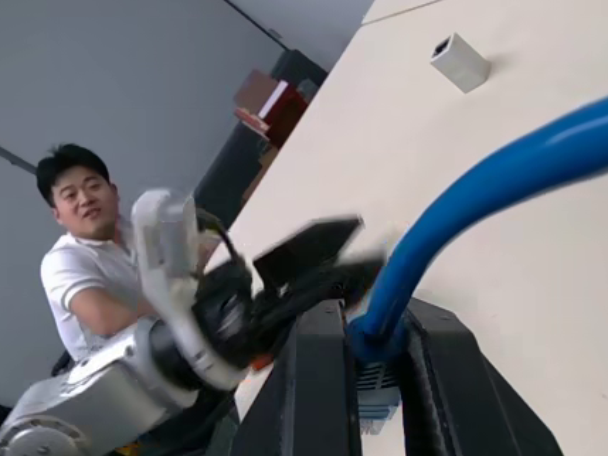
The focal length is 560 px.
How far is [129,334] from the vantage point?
0.965 feet

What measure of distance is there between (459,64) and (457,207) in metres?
0.33

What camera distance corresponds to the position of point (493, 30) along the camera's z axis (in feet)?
1.34

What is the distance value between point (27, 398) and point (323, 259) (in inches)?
6.92

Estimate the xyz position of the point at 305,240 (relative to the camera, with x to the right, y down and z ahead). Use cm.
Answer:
(0.1, 0.7, 30.4)

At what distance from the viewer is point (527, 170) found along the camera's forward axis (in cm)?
5.8

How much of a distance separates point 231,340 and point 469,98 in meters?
0.23

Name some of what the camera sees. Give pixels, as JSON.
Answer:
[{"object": "blue cable", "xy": [544, 153]}]

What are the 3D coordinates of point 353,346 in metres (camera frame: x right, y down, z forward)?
(0.008, 0.018, 0.083)

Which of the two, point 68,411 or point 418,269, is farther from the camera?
point 68,411

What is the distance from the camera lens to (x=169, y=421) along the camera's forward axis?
333 mm

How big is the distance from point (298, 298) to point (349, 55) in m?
0.48

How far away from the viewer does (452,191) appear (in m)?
0.06

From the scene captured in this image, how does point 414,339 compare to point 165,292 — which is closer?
point 414,339

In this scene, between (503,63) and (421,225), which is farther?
(503,63)

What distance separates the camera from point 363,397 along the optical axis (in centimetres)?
9.2

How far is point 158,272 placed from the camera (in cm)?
27.3

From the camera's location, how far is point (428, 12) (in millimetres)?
537
